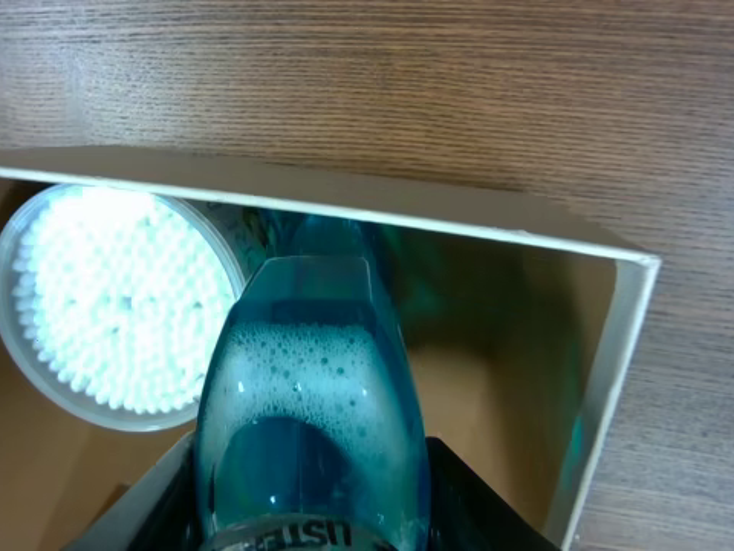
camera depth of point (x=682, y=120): 20.2 cm.
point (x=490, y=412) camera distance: 23.8 cm.
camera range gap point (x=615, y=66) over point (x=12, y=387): 3.5 cm.
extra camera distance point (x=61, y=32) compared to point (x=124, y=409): 4.1 cm.
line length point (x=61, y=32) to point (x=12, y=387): 14.6 cm.
